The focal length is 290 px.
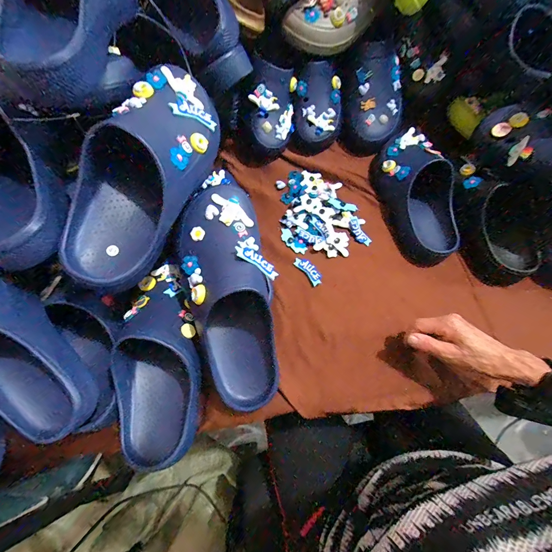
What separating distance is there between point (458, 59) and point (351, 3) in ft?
1.151

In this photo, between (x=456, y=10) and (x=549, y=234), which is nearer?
(x=549, y=234)

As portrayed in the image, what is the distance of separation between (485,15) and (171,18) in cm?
56.0

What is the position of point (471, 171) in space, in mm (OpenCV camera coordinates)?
(348, -186, 523)

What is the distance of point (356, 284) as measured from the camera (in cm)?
51.1

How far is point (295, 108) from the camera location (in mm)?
583

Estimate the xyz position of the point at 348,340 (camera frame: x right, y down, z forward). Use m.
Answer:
(0.117, 0.104, 0.470)

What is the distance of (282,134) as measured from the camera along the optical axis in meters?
0.590

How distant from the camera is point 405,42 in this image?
56.1 cm

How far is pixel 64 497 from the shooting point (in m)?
0.535

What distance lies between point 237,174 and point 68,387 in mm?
461

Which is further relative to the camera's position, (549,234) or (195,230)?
(549,234)

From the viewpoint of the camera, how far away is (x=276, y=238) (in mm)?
548

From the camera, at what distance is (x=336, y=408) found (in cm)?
43.4

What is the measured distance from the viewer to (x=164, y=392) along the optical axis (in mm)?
431

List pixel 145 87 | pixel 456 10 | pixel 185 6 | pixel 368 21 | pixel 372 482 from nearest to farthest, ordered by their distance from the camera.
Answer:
pixel 145 87, pixel 372 482, pixel 185 6, pixel 368 21, pixel 456 10

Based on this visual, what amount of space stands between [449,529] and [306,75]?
667 mm

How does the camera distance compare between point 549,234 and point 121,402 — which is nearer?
point 121,402

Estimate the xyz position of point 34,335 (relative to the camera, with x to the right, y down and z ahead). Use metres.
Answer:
(-0.282, 0.069, 0.343)

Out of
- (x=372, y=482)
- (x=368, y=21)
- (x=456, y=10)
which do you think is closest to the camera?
(x=372, y=482)

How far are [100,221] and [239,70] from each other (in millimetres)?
337

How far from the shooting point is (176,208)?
0.383 m

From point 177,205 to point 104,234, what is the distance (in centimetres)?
9.5
